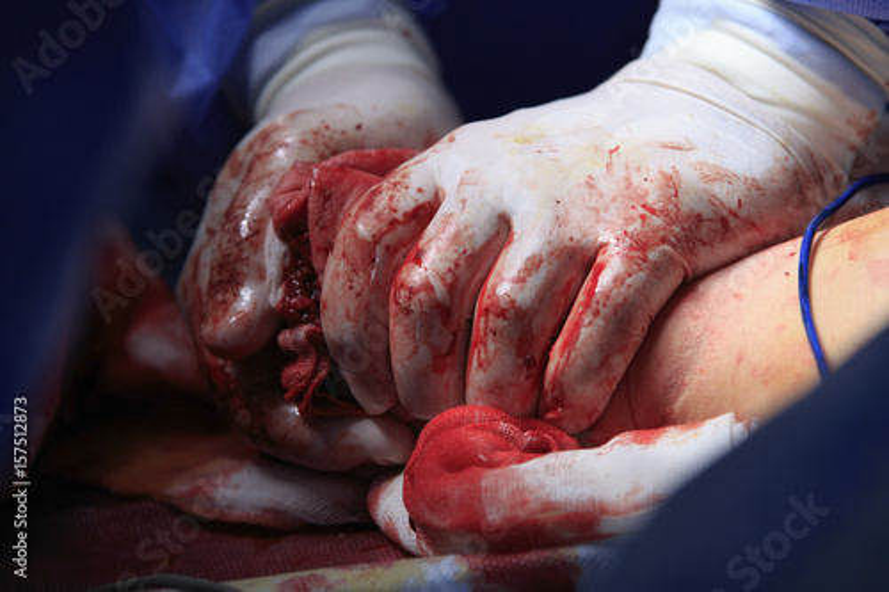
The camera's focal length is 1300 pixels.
Q: What depth does the camera see the white latex glove at pixel (x=256, y=260) at?
A: About 41.6 cm.
Q: How much extra depth does pixel (x=249, y=404) have over the red blood-soaked cloth at pixel (x=536, y=480)?
A: About 8.6 cm.
Q: Which is closer: pixel (x=568, y=477), pixel (x=841, y=486)?
A: Pixel (x=841, y=486).
Q: Camera distance of pixel (x=242, y=376)?
A: About 42.0 cm.
Q: How far do you reckon the white latex glove at pixel (x=256, y=260) is from pixel (x=841, y=486)?
A: About 20.7 cm.
Q: Distance, pixel (x=242, y=376) to the red blood-soaked cloth at pixel (x=536, y=480)?
A: About 12.7 cm.
Q: In the actual world, pixel (x=568, y=477) is how far from pixel (x=249, y=404)?
A: About 12.8 cm.
